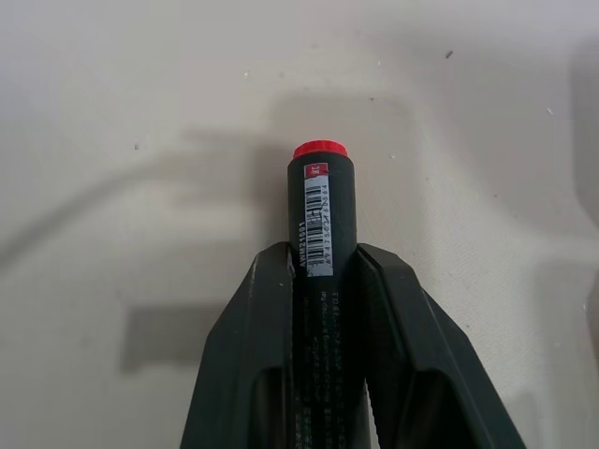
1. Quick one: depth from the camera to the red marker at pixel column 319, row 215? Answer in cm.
around 9 centimetres
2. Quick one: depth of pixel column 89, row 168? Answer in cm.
around 11 centimetres
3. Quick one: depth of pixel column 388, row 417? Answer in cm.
around 7 centimetres
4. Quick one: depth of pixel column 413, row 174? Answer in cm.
around 11 centimetres
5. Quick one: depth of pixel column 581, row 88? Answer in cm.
around 13 centimetres
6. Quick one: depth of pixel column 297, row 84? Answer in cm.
around 12 centimetres
